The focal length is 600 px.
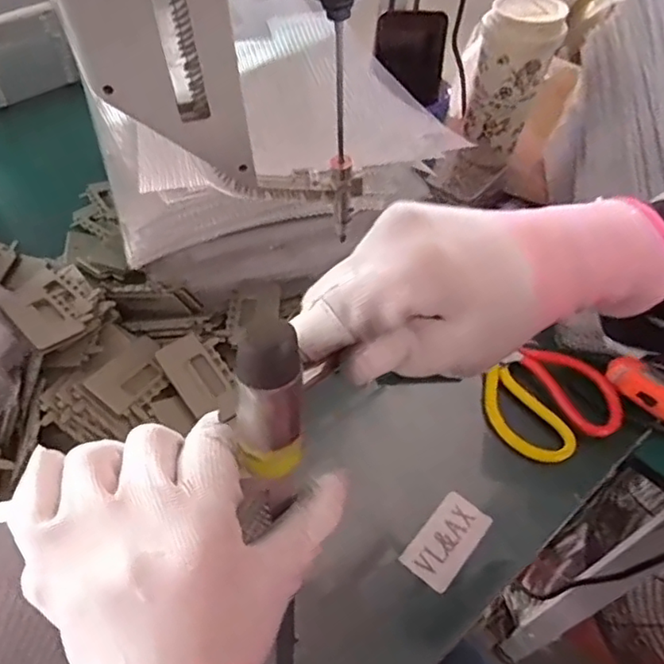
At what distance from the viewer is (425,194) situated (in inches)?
24.18

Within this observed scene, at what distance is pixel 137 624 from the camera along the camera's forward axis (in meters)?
0.198

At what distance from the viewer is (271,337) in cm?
20.4

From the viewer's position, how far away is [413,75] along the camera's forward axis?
742mm

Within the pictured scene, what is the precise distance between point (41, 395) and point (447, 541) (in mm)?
348

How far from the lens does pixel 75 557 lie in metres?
0.197

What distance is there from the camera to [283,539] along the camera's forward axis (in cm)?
24.1

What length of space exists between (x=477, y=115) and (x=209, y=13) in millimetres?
589

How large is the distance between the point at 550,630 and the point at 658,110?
0.819 meters

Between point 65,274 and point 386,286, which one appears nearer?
point 386,286

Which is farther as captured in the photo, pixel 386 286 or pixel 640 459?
pixel 640 459

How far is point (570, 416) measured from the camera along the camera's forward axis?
1.860ft

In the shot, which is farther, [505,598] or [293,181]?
[505,598]

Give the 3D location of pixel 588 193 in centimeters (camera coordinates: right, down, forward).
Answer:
(24.2, -13.2, 60.2)

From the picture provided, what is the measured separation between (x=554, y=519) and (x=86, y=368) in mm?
629

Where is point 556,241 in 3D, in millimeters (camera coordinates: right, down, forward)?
(88, -36, 249)

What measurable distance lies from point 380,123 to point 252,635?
0.531 meters

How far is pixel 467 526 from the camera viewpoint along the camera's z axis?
0.501 meters

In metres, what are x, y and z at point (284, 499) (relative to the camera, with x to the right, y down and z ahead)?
(-0.020, 0.069, 0.245)

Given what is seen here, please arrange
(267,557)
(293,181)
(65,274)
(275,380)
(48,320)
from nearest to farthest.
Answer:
(275,380)
(267,557)
(293,181)
(48,320)
(65,274)

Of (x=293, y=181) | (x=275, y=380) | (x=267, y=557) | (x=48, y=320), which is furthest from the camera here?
(x=48, y=320)

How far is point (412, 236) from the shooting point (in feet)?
0.747

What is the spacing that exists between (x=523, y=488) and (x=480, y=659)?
309 millimetres
